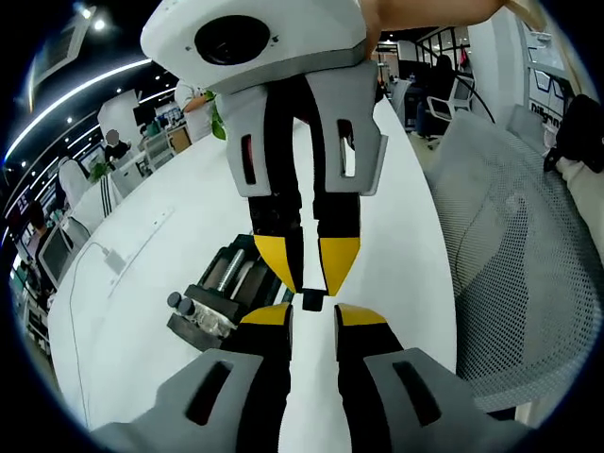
The stopper at (310, 302) lies at roughly 12.1cm from the camera.
Along the camera's viewing axis, the spot at pixel (222, 306) is 16.8cm out.
From where the picture was taken, the spot at pixel (258, 244) is about 11.7cm away.
Of the spot at pixel (186, 325) and the spot at pixel (166, 240), the shallower in depth is the spot at pixel (186, 325).
Comparing the spot at pixel (186, 278) and the spot at pixel (440, 351), the more distant object is the spot at pixel (186, 278).
The straight-line distance between the stopper at (310, 302) and the spot at pixel (222, 306) is 10.1cm.
